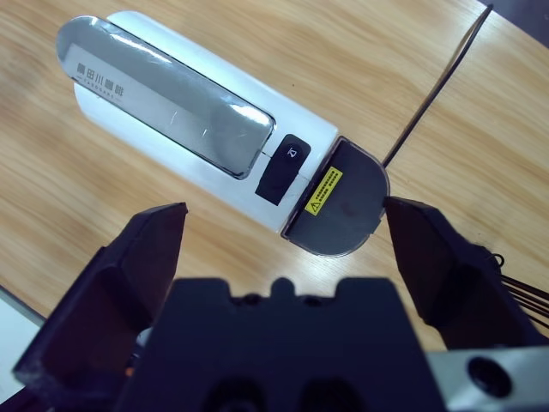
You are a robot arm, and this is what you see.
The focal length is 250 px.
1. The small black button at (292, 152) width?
around 2.1 centimeters
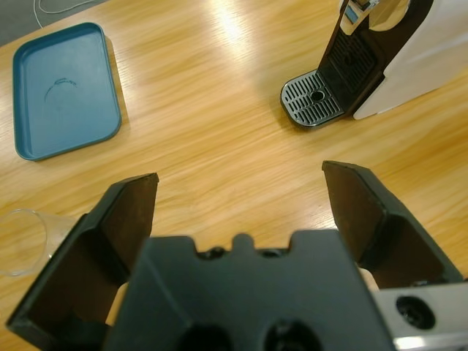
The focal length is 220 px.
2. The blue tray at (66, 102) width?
around 17.2 centimeters
